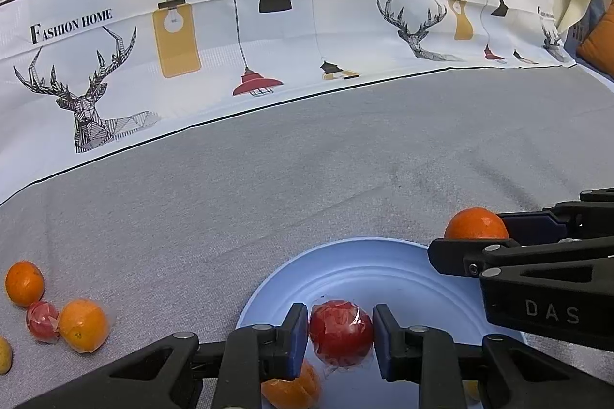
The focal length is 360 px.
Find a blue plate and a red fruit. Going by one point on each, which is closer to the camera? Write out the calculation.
Blue plate: at (353, 260), depth ≈ 28.4 cm
Red fruit: at (341, 330), depth ≈ 13.2 cm
Depths: 13.2 < 28.4
Closer to the camera: red fruit
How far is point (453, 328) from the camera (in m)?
0.258
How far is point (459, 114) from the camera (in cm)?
51.6
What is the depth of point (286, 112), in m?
0.465
